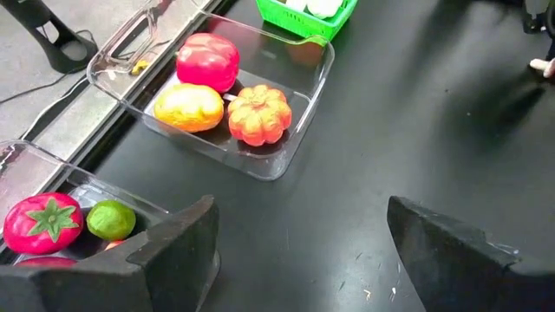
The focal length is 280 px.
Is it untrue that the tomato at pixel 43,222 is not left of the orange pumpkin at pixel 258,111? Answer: yes
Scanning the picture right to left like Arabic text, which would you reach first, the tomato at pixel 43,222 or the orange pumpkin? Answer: the orange pumpkin
